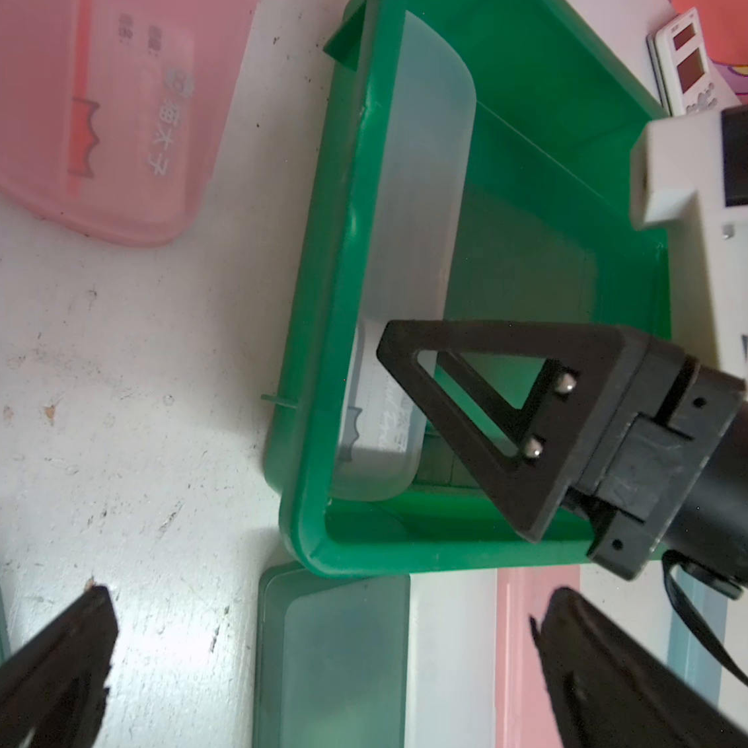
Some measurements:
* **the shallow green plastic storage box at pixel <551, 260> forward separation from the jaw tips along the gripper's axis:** 23.6 cm
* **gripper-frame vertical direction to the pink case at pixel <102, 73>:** up
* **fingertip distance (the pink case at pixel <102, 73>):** 16.6 cm
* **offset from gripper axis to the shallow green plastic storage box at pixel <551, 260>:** right 15.3 cm; up 1.0 cm
